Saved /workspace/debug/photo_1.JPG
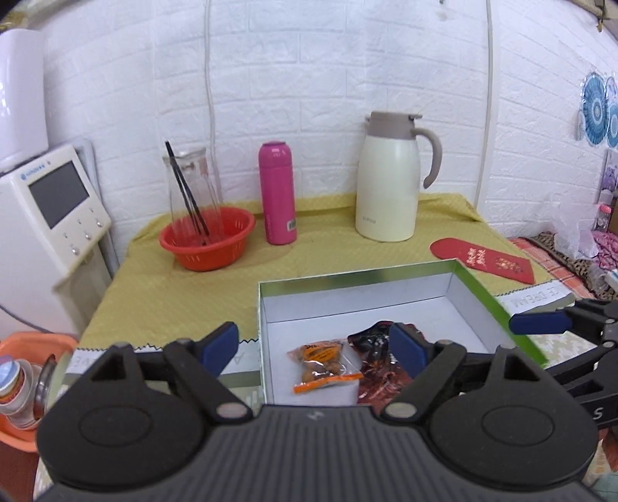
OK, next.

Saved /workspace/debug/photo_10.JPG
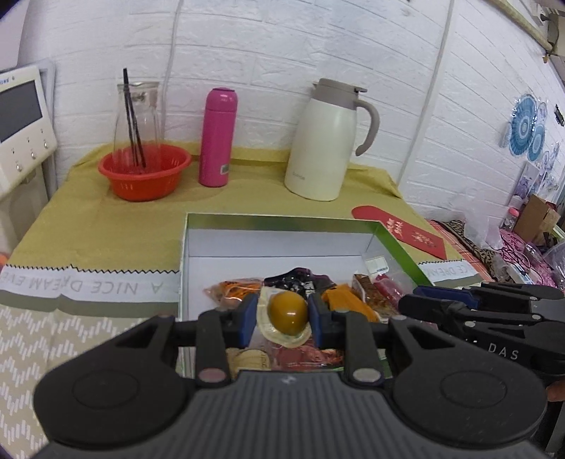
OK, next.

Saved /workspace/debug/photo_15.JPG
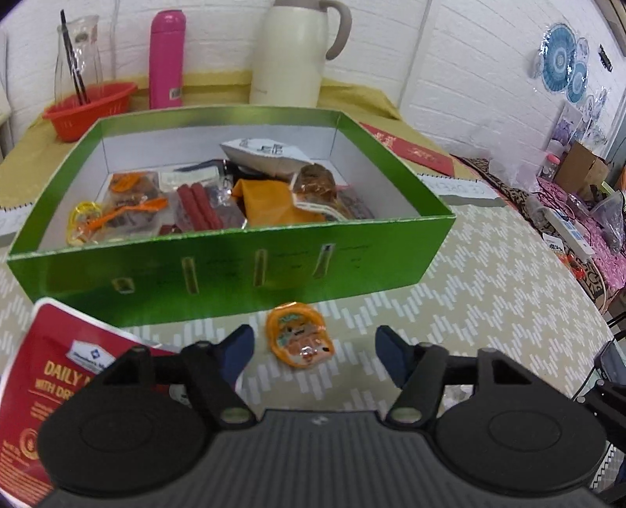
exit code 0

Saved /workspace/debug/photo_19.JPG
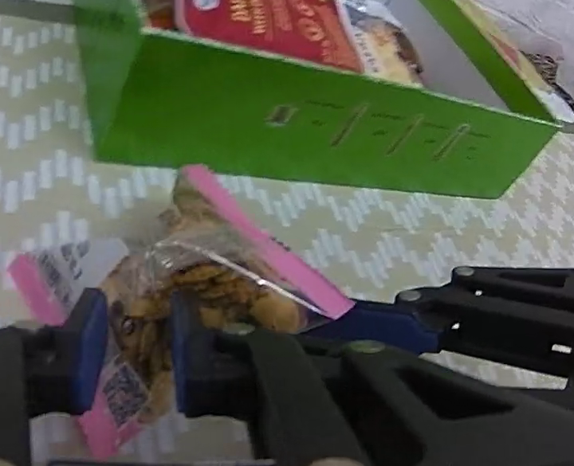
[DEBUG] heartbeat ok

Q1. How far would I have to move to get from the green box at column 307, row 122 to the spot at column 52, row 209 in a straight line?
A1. 0.118m.

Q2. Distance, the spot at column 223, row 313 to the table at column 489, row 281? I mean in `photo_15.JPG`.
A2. 0.237m.

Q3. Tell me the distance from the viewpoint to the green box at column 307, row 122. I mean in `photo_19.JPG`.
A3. 0.264m.

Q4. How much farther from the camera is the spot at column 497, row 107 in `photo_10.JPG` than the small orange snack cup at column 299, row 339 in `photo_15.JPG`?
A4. 0.518m.

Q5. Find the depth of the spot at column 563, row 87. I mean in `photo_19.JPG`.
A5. 0.952m.

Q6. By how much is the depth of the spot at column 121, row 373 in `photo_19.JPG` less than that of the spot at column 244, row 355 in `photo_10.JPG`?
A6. 0.053m.

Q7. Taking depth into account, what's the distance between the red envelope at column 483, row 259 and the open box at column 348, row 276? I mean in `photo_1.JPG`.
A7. 0.326m.

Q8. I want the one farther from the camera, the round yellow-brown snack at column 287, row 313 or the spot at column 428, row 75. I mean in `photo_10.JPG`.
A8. The spot at column 428, row 75.

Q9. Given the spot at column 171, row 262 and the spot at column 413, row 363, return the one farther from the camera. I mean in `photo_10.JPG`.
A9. The spot at column 171, row 262.

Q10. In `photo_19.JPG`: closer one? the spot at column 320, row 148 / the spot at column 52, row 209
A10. The spot at column 52, row 209.

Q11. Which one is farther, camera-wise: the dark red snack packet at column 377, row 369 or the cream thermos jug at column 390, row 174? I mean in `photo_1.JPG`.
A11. The cream thermos jug.

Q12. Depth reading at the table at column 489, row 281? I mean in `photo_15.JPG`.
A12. 0.250m.

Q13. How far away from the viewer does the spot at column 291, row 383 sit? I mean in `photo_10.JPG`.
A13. 0.057m.

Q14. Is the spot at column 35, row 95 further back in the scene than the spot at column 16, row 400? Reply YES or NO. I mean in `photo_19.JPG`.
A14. YES.

